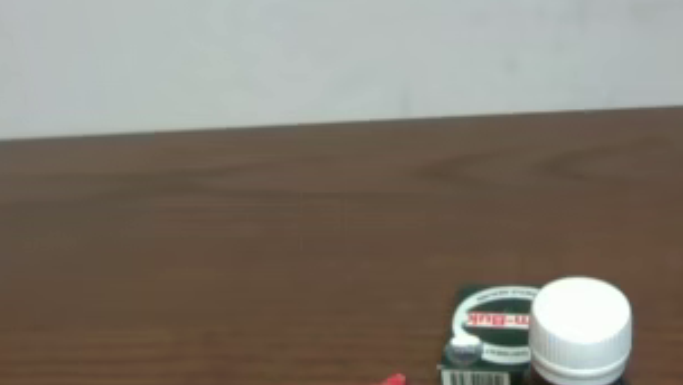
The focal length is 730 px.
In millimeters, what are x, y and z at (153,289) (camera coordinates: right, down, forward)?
(-109, 58, 449)

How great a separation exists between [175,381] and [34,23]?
387 millimetres

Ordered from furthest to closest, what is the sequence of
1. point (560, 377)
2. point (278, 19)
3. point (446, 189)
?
point (278, 19) → point (446, 189) → point (560, 377)

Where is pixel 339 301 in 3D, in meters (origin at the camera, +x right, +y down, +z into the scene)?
(0.000, 0.061, 0.412)

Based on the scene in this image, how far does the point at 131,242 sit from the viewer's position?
1.646 ft

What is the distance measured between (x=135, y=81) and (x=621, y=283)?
1.445 feet

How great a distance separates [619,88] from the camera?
0.58m

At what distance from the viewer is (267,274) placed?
44.6 centimetres

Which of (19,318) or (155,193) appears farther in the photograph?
(155,193)

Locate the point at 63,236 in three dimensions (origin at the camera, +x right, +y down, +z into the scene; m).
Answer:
(-0.185, 0.031, 0.523)

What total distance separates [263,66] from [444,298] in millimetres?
301

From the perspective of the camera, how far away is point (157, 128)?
2.187ft

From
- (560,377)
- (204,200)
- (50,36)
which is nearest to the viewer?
(560,377)

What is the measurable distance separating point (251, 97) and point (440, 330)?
1.075 feet

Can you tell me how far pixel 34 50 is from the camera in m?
0.65

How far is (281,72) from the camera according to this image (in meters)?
0.62

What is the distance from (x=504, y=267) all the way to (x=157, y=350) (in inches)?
7.72

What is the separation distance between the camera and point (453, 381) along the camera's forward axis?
32.4cm

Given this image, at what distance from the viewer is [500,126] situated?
588mm

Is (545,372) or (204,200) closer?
(545,372)

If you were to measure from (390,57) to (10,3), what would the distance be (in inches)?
12.12

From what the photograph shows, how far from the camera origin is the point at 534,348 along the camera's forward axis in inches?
8.26

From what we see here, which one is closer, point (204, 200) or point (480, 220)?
point (480, 220)
